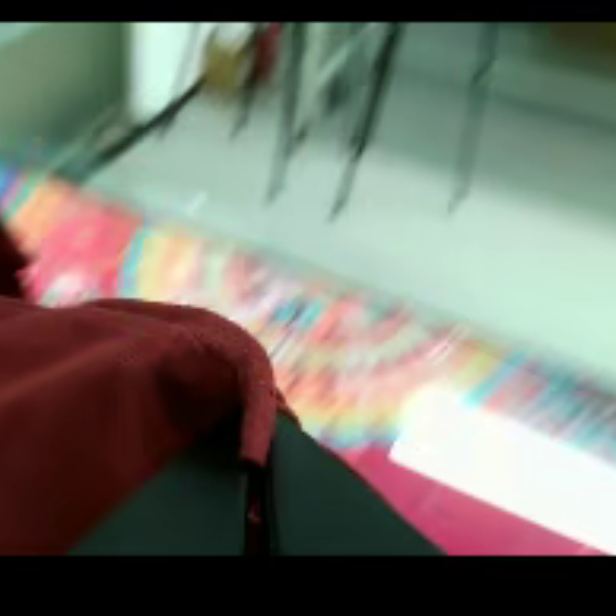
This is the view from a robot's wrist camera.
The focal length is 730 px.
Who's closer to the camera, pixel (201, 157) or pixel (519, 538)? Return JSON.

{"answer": "pixel (519, 538)"}

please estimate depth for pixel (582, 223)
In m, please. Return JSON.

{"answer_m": 2.42}

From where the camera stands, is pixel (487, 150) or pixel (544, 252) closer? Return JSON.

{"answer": "pixel (544, 252)"}

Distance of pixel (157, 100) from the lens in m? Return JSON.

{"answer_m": 2.66}

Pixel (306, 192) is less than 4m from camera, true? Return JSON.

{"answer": true}

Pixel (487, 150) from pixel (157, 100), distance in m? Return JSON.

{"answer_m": 1.21}

